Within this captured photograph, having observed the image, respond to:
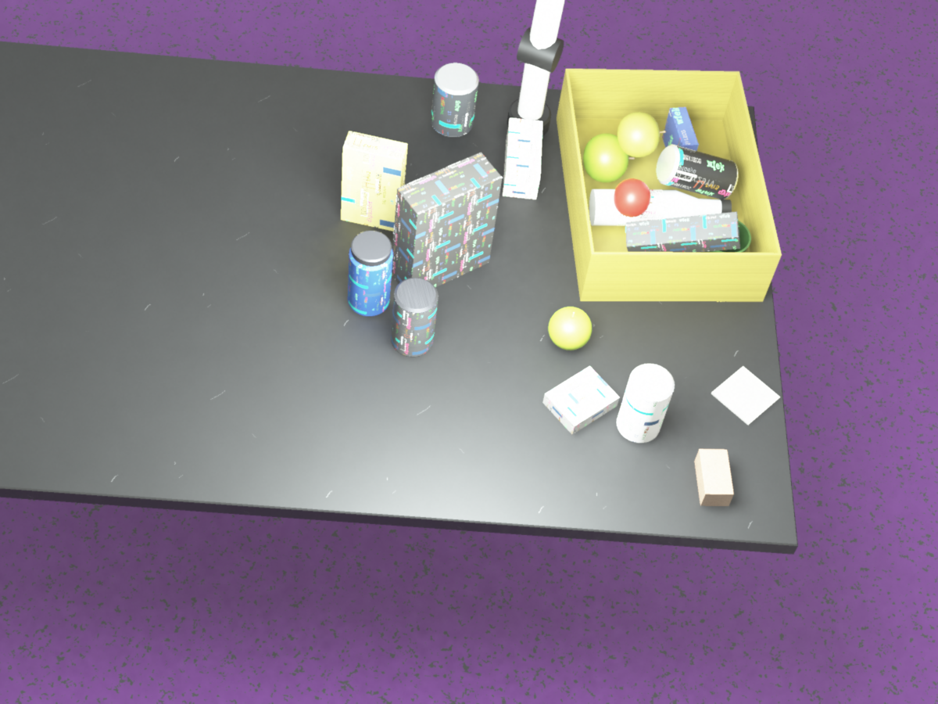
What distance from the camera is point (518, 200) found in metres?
2.584

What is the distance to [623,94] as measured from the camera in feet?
8.717

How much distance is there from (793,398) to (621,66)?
3.265ft

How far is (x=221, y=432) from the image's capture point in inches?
89.56

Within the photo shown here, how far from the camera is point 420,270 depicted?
239.9 cm

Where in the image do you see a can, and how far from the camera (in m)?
(454, 99), 2.576 m

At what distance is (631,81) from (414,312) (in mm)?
641

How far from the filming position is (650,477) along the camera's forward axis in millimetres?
2293

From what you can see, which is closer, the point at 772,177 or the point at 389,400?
the point at 389,400

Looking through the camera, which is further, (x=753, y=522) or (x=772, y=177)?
(x=772, y=177)

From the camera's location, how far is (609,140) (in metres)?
2.565

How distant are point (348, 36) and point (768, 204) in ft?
5.114

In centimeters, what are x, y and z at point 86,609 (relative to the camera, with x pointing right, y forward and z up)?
(-69.5, 280.6, -46.8)

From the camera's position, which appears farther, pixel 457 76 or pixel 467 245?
pixel 457 76

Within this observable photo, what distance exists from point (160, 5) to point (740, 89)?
168.1 cm

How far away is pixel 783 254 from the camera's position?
3436mm

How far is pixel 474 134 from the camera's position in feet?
8.735

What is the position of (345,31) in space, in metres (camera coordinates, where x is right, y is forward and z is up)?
(-0.299, 3.724, 0.772)
